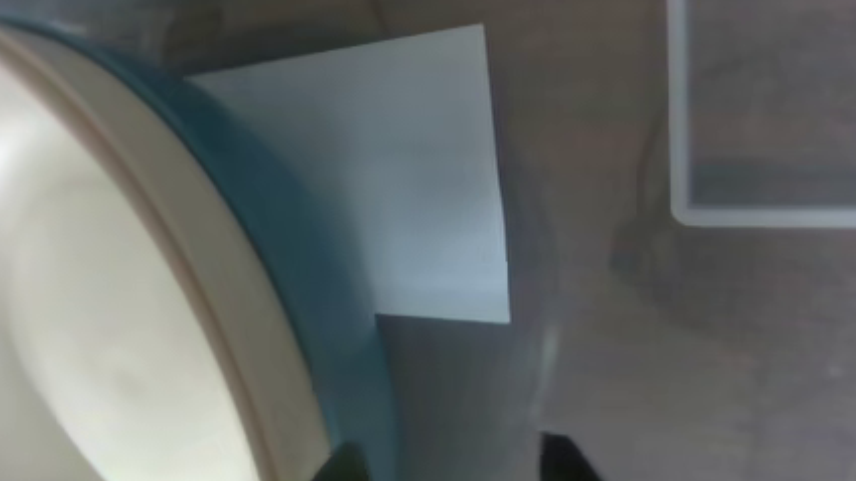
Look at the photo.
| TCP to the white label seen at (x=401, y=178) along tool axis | 90mm |
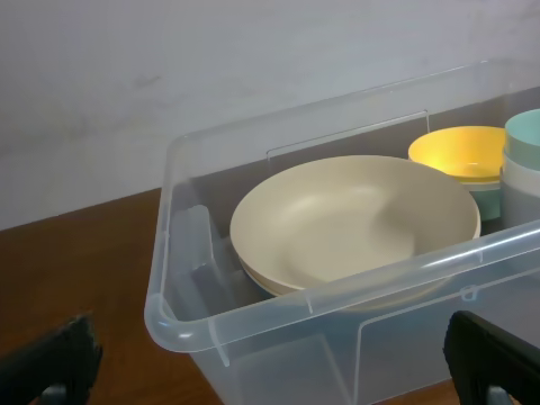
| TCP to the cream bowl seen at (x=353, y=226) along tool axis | 249mm |
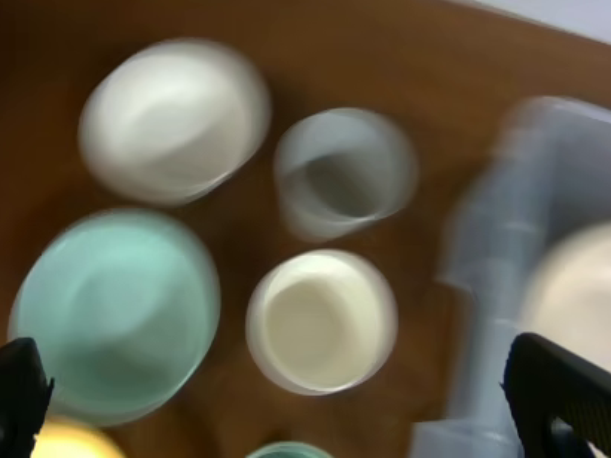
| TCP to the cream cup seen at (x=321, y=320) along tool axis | 168mm |
